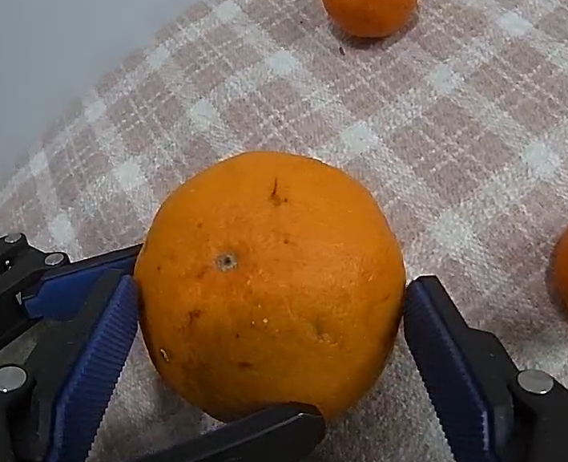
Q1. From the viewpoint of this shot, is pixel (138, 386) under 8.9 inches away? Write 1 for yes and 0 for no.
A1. 1

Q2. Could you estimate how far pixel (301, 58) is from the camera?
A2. approximately 7.6 inches

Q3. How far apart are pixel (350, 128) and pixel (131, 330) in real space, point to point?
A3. approximately 4.1 inches

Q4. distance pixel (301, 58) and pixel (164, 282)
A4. approximately 4.7 inches

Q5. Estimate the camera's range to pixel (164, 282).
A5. approximately 4.5 inches

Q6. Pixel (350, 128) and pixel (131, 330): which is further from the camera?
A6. pixel (350, 128)

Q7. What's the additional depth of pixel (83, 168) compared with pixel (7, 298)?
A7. approximately 2.6 inches

